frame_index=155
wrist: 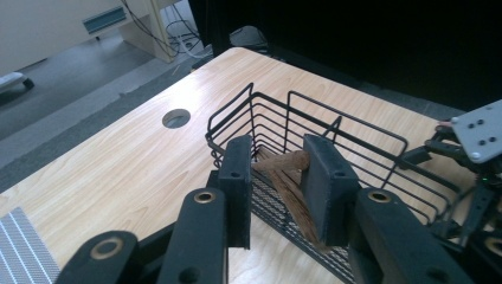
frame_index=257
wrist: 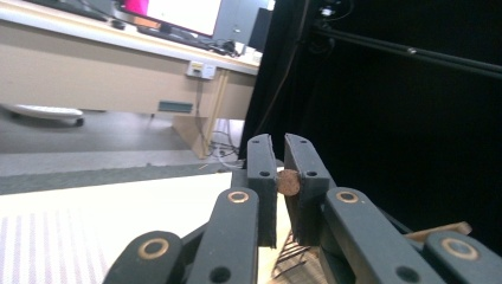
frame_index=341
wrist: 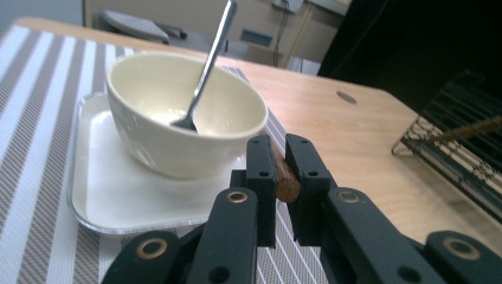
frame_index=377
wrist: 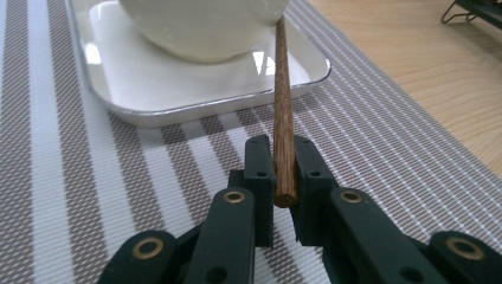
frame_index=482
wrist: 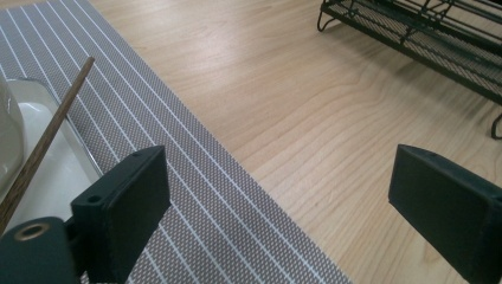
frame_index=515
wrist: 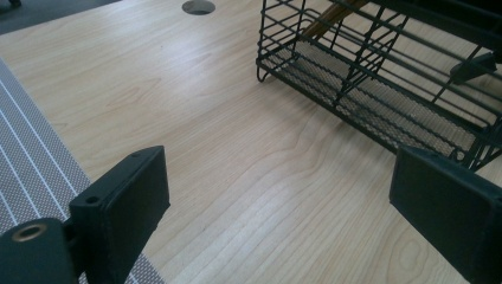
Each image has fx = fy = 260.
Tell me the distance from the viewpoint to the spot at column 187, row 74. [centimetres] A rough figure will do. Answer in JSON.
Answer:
{"answer_cm": 29}
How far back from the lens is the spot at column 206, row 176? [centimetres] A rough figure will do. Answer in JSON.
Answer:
{"answer_cm": 21}
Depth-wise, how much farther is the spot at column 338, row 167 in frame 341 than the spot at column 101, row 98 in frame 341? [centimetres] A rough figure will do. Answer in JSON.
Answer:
{"answer_cm": 9}
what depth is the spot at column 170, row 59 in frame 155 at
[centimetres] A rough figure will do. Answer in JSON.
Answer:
{"answer_cm": 168}
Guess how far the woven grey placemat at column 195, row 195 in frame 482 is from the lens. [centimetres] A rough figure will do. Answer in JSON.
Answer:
{"answer_cm": 16}
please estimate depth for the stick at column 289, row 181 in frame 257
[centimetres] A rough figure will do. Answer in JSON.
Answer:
{"answer_cm": 8}
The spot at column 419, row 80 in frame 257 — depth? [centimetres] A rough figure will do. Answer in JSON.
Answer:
{"answer_cm": 110}
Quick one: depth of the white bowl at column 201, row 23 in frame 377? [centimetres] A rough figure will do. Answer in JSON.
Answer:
{"answer_cm": 13}
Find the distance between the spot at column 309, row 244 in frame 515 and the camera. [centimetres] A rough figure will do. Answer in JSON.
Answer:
{"answer_cm": 18}
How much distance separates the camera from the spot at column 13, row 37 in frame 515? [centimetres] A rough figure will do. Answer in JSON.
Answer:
{"answer_cm": 31}
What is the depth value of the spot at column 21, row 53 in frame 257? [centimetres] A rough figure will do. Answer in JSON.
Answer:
{"answer_cm": 106}
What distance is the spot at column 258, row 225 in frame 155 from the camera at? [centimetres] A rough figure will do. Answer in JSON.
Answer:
{"answer_cm": 31}
